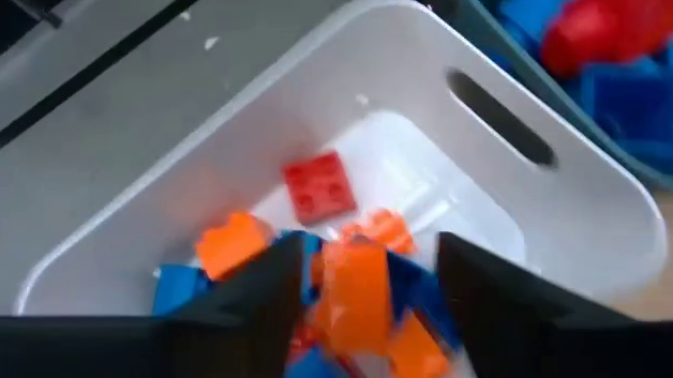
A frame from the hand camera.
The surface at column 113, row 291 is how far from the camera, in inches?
approximately 6.2 in
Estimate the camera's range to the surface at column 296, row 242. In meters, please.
approximately 0.098 m
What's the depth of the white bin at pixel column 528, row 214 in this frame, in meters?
approximately 0.170 m
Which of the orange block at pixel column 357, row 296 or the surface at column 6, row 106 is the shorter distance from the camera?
the orange block at pixel column 357, row 296
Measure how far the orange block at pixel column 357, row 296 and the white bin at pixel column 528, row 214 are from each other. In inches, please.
approximately 3.9 in
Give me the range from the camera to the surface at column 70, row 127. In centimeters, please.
approximately 123.1 cm
